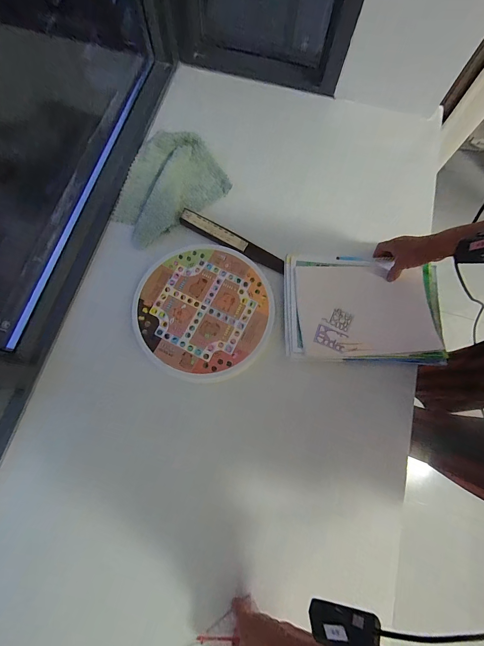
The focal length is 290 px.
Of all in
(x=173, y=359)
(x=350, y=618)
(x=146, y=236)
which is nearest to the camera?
(x=350, y=618)

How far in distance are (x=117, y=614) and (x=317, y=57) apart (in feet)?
4.952

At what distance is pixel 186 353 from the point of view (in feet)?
1.761

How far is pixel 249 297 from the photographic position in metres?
0.572

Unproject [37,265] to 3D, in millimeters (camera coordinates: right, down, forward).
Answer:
(-460, -130, 643)

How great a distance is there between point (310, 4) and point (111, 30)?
23.56 inches

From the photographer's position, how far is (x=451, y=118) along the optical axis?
78.7 cm

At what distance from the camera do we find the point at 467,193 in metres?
1.450

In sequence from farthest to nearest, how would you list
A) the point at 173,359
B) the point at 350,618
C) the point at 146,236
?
the point at 146,236 > the point at 173,359 > the point at 350,618

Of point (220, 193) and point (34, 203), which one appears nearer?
point (220, 193)

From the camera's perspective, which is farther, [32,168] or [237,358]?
[32,168]

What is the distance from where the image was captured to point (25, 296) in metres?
0.621

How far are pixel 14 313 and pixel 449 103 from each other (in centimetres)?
118.3

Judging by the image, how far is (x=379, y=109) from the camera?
2.482 ft

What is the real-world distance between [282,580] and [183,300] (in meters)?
0.516

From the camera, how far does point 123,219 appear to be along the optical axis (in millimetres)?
633

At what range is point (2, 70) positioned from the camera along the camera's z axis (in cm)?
63.9

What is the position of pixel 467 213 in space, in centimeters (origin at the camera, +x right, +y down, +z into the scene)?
(118.3, -57.4, 150.0)

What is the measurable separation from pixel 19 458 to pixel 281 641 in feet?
1.677

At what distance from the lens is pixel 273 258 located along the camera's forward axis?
0.603 meters

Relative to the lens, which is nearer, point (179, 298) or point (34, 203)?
point (179, 298)

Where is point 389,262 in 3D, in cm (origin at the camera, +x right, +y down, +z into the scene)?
(29.9, -12.3, 57.9)

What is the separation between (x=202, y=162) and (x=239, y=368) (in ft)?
1.564
